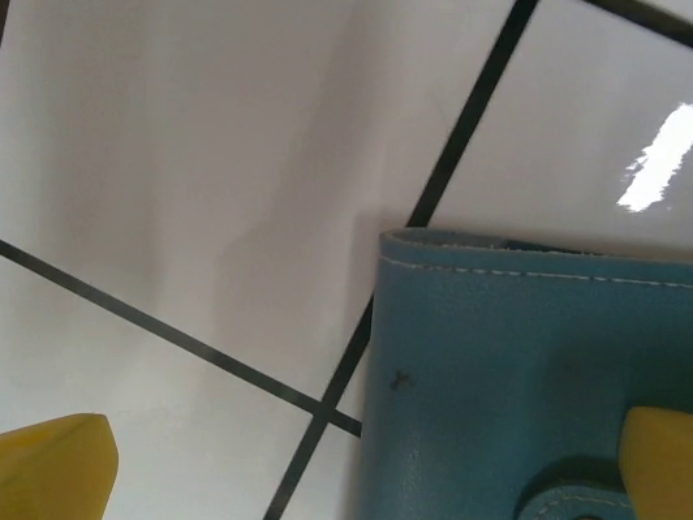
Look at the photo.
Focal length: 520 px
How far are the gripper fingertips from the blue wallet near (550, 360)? roughly 3.6 cm
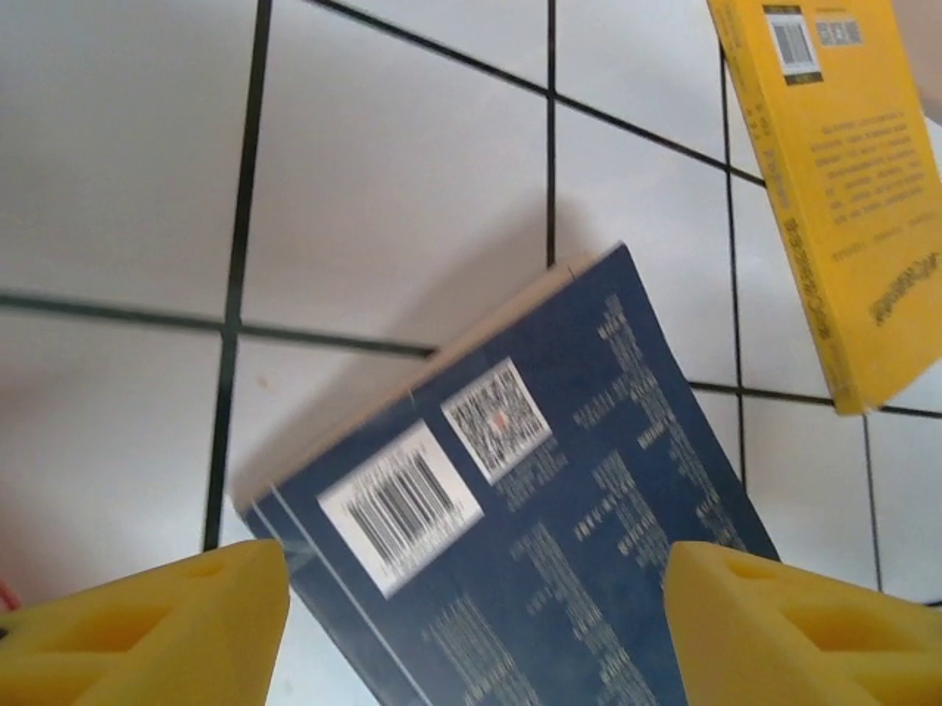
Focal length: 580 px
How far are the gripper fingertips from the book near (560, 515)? roughly 7.8 cm
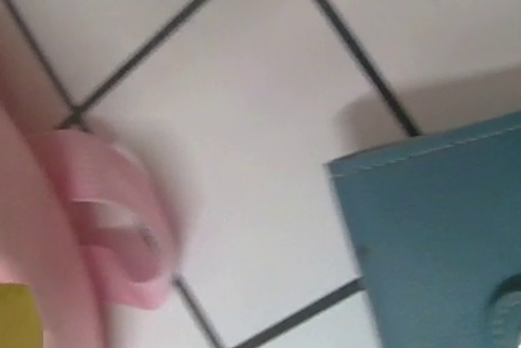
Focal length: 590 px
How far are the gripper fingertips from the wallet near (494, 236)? roughly 6.5 cm
